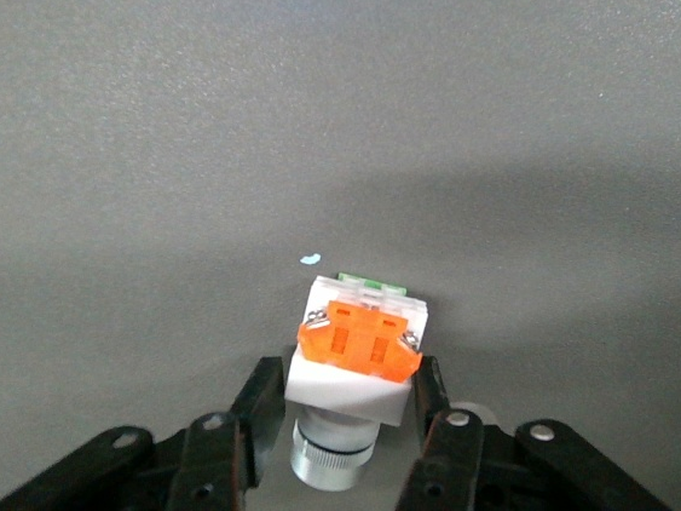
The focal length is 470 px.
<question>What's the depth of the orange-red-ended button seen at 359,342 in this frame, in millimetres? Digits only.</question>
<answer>138</answer>
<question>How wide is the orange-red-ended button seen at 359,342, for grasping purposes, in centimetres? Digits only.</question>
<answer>1.9</answer>
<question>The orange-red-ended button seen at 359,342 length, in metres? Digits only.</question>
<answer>0.036</answer>
